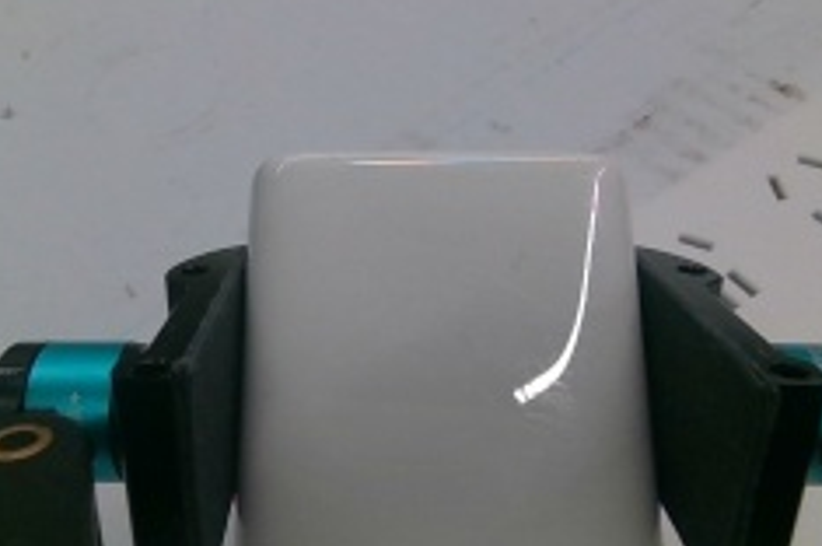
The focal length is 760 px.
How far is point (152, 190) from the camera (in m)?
0.245
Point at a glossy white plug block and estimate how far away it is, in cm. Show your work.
Position in the image: (445, 432)
Edge pixels: (246, 365), (641, 365)
Span in the image = 641 - 246 = 395 px
Real span ≈ 4.2 cm
Depth = focal length × real span / span in the image = 760 × 4.2 / 395 = 8.1 cm
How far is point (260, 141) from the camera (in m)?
0.253
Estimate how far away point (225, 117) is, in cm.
26.1
